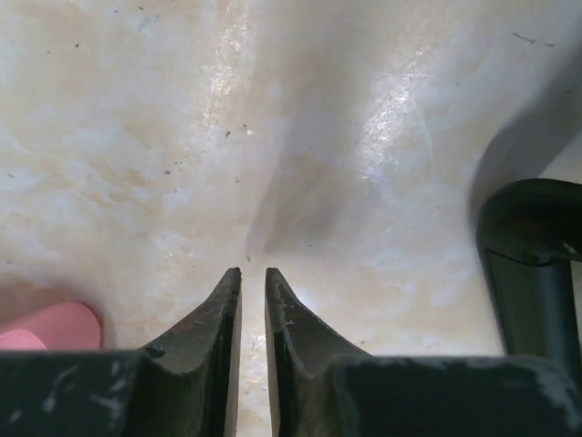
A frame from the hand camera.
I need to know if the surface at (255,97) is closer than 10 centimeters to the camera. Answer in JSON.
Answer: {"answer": false}
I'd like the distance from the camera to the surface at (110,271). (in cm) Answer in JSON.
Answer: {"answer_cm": 17.4}
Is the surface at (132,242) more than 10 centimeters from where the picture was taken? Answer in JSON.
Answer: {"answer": true}
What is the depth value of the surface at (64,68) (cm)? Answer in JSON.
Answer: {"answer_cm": 12.5}
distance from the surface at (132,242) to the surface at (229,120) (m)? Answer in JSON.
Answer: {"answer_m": 0.072}
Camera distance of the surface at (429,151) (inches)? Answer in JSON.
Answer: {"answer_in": 5.2}
